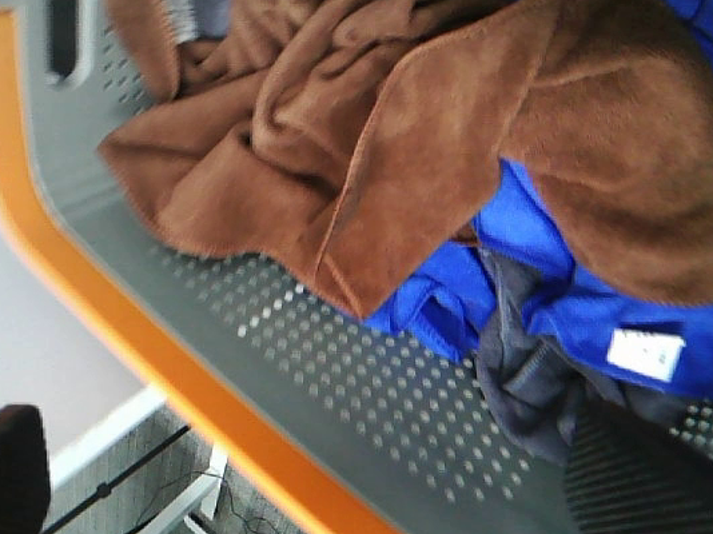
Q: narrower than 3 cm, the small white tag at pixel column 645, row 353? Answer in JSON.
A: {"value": true}
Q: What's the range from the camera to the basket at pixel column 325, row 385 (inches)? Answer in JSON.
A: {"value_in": 13.8}
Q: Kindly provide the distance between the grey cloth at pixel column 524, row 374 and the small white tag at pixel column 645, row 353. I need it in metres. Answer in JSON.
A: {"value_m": 0.068}
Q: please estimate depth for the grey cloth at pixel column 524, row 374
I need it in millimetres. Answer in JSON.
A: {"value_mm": 348}
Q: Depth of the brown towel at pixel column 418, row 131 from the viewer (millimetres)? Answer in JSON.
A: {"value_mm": 295}
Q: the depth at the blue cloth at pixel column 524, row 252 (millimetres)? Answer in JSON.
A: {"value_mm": 325}
